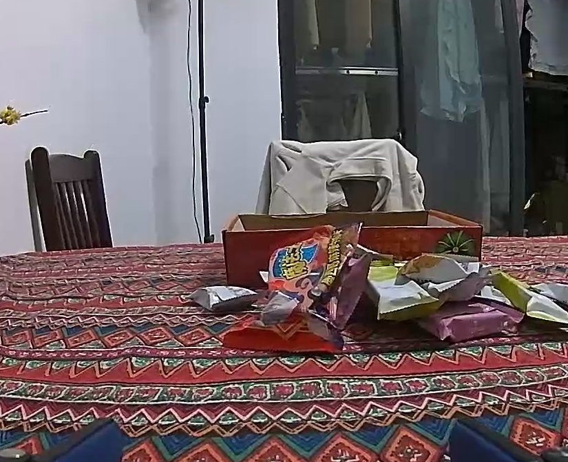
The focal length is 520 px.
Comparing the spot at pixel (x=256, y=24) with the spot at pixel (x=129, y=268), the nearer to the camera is the spot at pixel (x=129, y=268).
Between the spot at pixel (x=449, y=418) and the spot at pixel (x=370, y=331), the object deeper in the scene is the spot at pixel (x=370, y=331).
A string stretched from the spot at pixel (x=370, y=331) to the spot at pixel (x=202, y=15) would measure 1.87m.
